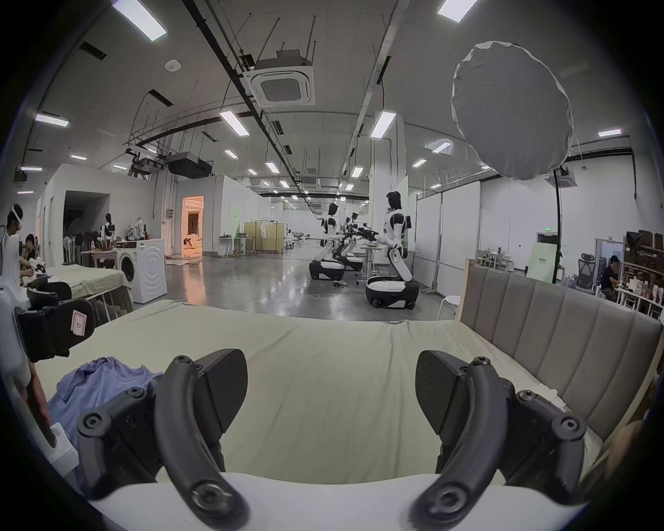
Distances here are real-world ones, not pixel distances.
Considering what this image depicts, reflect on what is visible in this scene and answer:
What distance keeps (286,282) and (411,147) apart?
703.9 centimetres

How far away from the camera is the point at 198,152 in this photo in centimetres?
604.7

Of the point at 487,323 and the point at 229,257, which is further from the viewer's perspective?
the point at 229,257

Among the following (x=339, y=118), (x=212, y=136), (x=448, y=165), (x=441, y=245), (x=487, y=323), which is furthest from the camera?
(x=448, y=165)

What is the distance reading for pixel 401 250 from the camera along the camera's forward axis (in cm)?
250.7

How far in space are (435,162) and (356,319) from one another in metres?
8.658

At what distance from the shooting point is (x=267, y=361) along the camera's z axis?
0.630 m

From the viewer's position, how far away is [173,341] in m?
0.618

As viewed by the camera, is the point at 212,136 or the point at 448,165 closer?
the point at 212,136

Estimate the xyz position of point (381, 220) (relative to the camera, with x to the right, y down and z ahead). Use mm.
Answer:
(1536, -1407, 5803)

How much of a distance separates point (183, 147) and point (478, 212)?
9.550m

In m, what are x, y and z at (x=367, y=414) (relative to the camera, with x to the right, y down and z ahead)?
(0.095, 0.394, 0.418)

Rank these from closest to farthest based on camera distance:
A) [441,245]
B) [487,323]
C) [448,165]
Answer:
[487,323]
[441,245]
[448,165]

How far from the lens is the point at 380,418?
0.401 metres

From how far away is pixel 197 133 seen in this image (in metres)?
5.605

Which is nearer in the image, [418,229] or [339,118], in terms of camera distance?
[418,229]

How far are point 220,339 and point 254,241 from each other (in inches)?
296.44

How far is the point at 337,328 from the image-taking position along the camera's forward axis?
0.954 metres

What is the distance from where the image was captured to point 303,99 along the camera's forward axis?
254.7 cm

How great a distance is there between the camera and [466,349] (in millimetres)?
694

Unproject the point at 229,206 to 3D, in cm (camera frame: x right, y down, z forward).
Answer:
(-391.0, -224.1, 660.1)

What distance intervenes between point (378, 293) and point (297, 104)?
136.01 inches

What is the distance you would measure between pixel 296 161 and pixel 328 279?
22.630 feet
